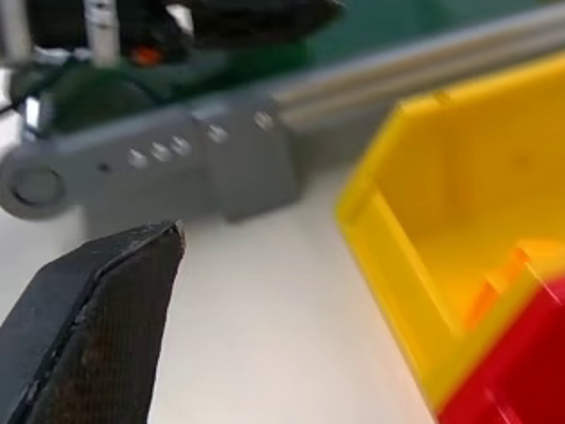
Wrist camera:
Looking through the camera, point (348, 286) is about 33.0 centimeters away.
By my estimate, point (348, 415) is 27.9 centimeters from the camera.
Point (361, 297) has a depth from the camera of 32.3 centimeters.
Point (418, 76) sits 35.5 centimeters from the camera.
Point (269, 38) appears at a camera distance of 33.8 centimeters.
Going straight from point (275, 277) to point (361, 297) covers 4.5 centimeters.
